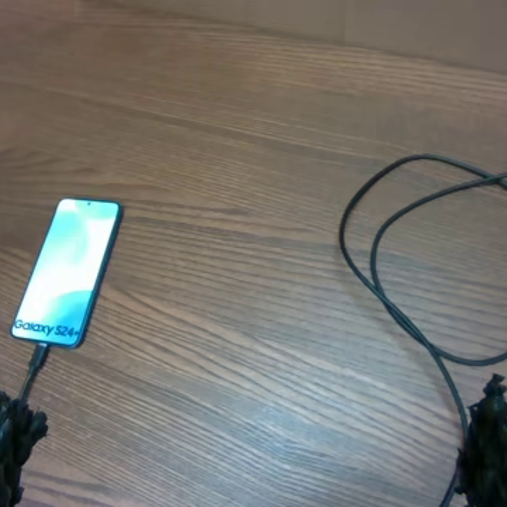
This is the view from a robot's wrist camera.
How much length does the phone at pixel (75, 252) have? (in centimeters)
roughly 15.4 centimeters

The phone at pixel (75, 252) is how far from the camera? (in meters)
roughly 0.473 meters

